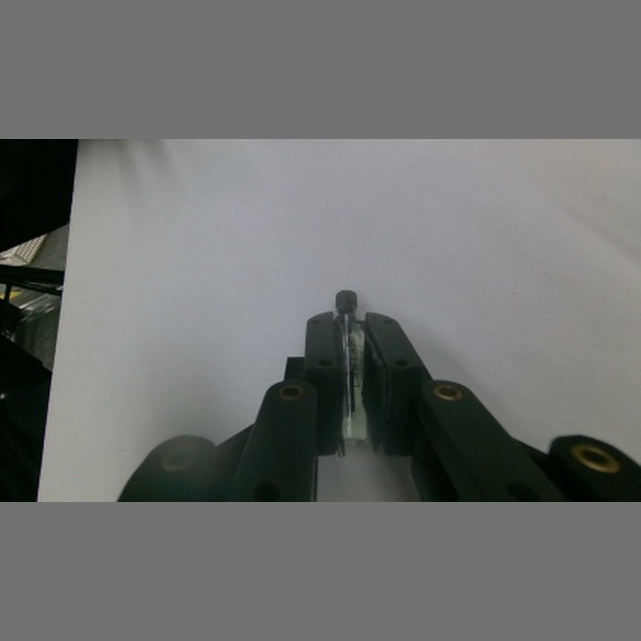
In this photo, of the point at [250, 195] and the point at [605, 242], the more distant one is the point at [250, 195].
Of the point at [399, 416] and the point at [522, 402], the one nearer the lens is the point at [399, 416].
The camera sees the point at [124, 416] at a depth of 0.122 m.
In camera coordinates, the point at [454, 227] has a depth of 0.135 m.
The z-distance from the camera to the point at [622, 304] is 0.104 m.
